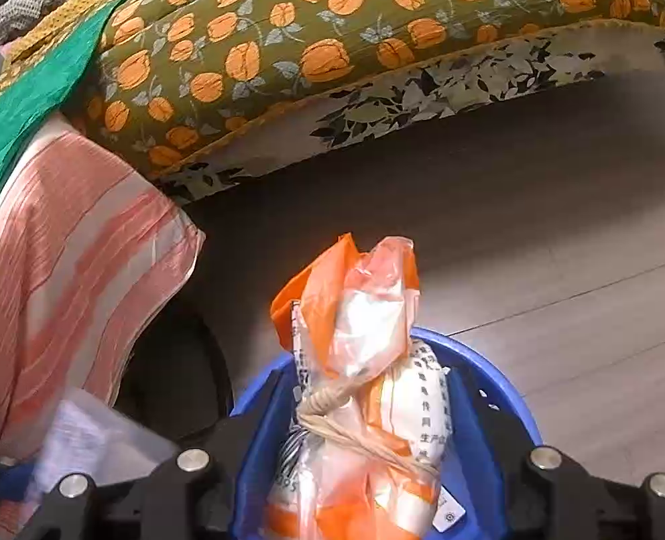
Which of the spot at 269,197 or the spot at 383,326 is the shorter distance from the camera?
the spot at 383,326

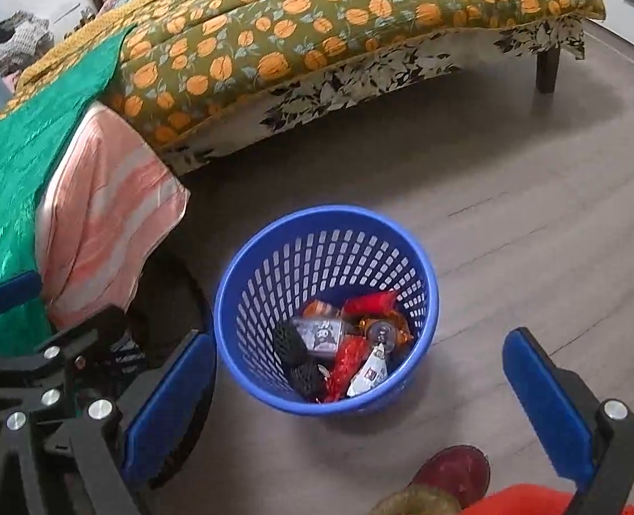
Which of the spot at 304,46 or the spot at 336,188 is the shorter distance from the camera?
the spot at 304,46

